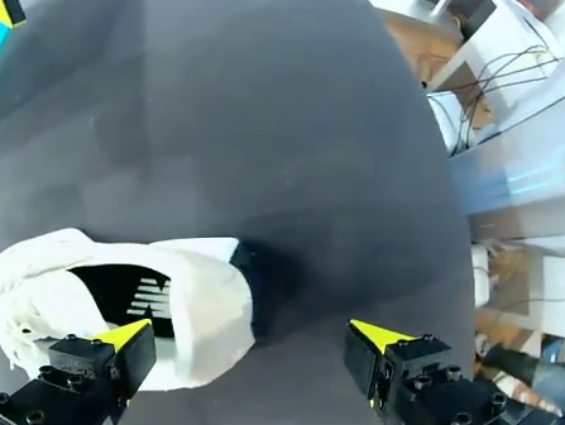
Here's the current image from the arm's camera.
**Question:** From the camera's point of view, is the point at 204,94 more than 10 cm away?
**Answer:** yes

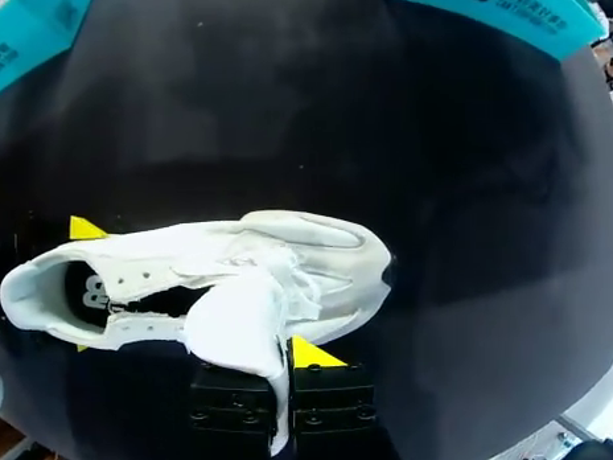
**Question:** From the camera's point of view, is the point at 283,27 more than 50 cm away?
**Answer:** no

